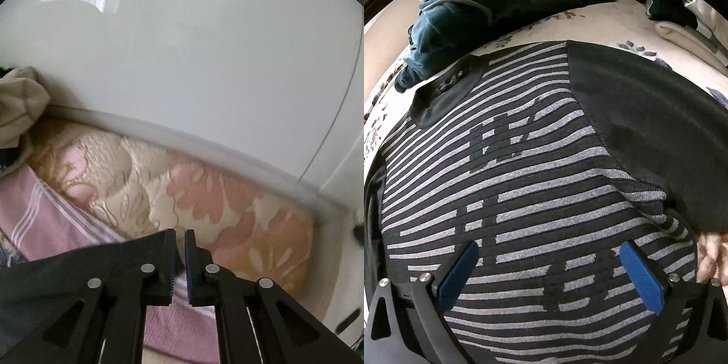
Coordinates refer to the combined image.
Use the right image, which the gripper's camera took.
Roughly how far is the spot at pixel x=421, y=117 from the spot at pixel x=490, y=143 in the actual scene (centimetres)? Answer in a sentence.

distance from the spot at pixel x=421, y=117 to the spot at pixel x=490, y=143 is roughly 17.4 cm

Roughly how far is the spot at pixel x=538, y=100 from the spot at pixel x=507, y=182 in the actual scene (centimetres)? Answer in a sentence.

distance from the spot at pixel x=538, y=100 to the spot at pixel x=507, y=182 is roughly 9.4 cm

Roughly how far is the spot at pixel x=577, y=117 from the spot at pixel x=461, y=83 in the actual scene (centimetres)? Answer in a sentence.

distance from the spot at pixel x=577, y=117 to the spot at pixel x=461, y=83 is roughly 19.3 cm

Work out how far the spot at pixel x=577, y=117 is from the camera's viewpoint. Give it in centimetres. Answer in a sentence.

The camera is separated from the spot at pixel x=577, y=117 by 15.5 cm.

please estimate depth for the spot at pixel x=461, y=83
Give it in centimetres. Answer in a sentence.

The spot at pixel x=461, y=83 sits 21.0 cm from the camera.

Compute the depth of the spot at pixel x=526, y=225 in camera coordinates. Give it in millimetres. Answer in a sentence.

The range from the camera to the spot at pixel x=526, y=225 is 141 mm.

